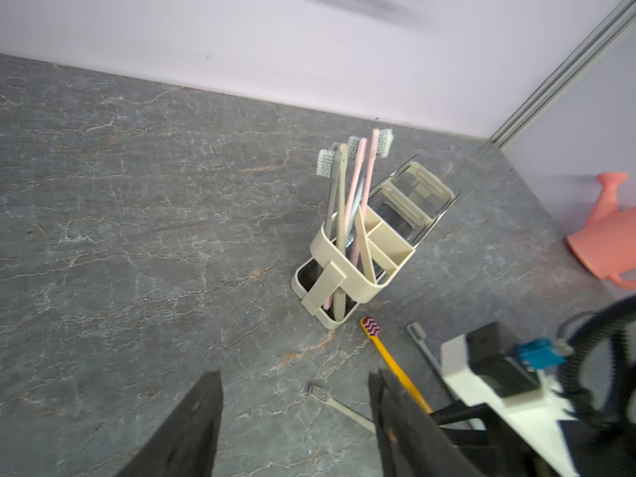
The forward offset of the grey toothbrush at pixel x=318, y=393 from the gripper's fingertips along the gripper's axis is 4.5 in.
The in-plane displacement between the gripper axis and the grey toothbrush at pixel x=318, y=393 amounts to 1.1 in to the right and 6.8 in down.
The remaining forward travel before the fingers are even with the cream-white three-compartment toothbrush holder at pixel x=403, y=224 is 10.2 in.
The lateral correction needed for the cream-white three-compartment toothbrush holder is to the right.
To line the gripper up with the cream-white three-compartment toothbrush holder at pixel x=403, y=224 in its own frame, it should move 5.8 in to the right and 2.4 in down.
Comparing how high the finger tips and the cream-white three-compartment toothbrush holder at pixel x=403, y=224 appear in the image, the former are lower.
